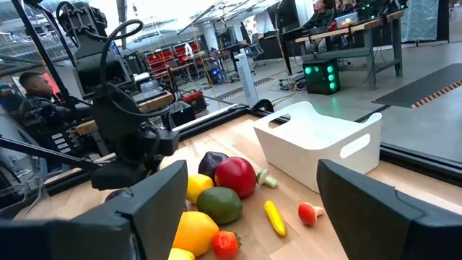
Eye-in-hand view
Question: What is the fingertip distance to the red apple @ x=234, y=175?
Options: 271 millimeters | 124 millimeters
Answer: 271 millimeters

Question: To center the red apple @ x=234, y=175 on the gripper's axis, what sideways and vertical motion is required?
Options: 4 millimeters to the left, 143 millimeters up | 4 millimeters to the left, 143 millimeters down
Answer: 4 millimeters to the left, 143 millimeters down

